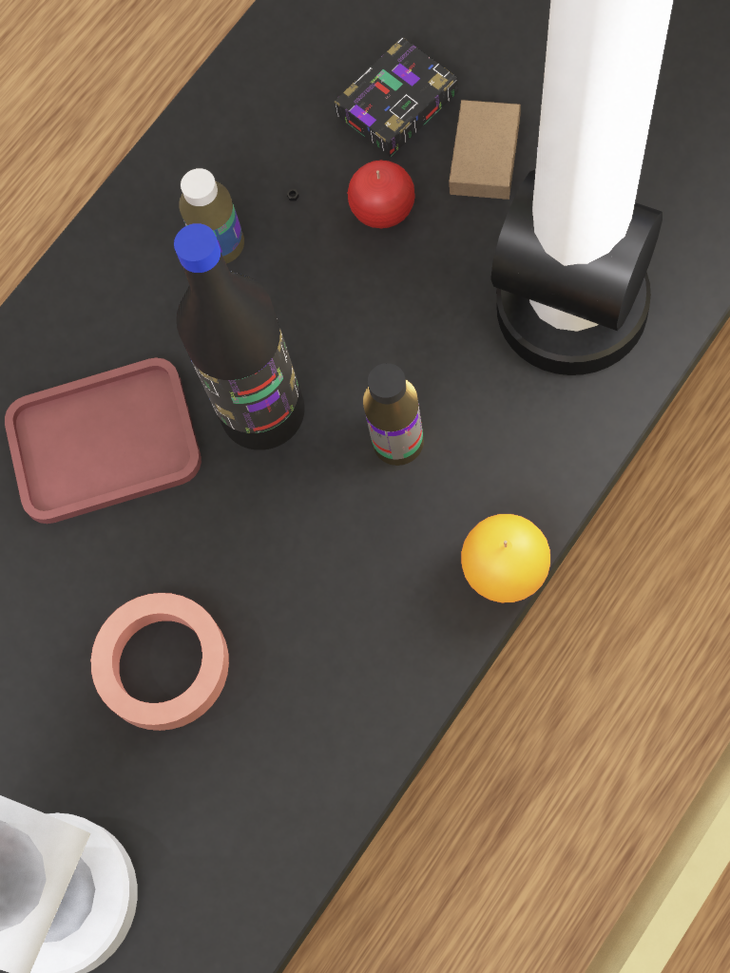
Prompt: The tray at 102,441: more than 80 cm from the lens or not? Return a boolean.
Response: True

Prompt: Find the depth of the bottle at 211,211. Give it in cm. No need to be exact.
Response: Approximately 131 cm.

Prompt: So how far away from us is point 398,408 in this picture? Give it in cm. No need to be exact.
Response: Approximately 120 cm.

Prompt: Give me the range from the camera to point 509,581. Give it in cm. No need to be exact.
Response: Approximately 119 cm.

Prompt: Tell me the distance between the camera and point 352,531. Give it in cm. No need to be exact.
Response: Approximately 128 cm.

Prompt: Could you work out the distance between point 509,581 and point 335,800? Give it in cm. No need to be exact.
Response: Approximately 23 cm.

Prompt: What's the depth to point 335,800? Give it in cm. No need to be exact.
Response: Approximately 120 cm.

